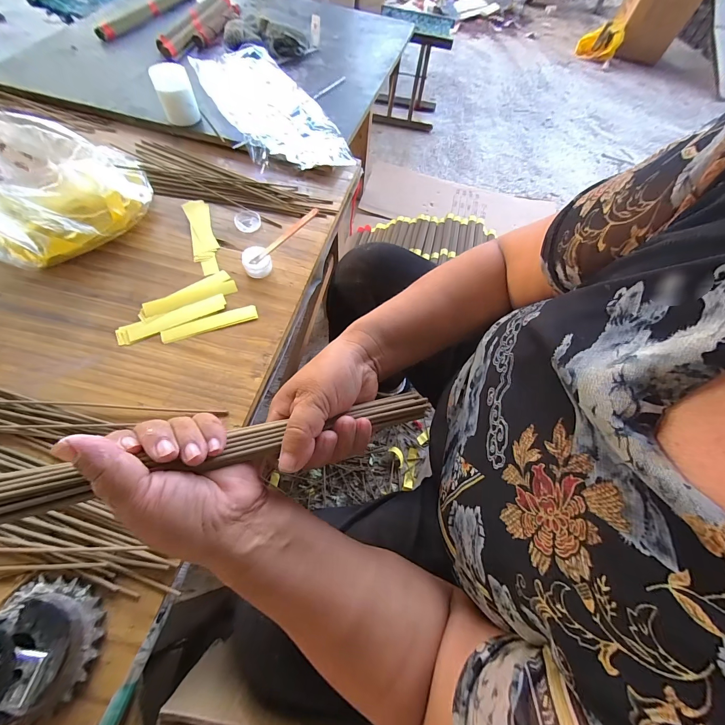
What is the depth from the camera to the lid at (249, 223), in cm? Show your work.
Edges: (233, 221), (261, 221)
Physical size across the view ≈ 4.2 cm
Apparent size = 261 - 233 = 28 px
Focal length ≈ 310 px
Distance = focal length × physical size / apparent size = 310 × 4.2 / 28 = 46.5 cm
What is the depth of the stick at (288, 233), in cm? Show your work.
Edges: (250, 263), (318, 209)
Physical size across the view ≈ 11.5 cm
Apparent size = √((318 - 250)² + (263 - 209)²) = 87 px
Distance = focal length × physical size / apparent size = 310 × 11.5 / 87 = 41.0 cm
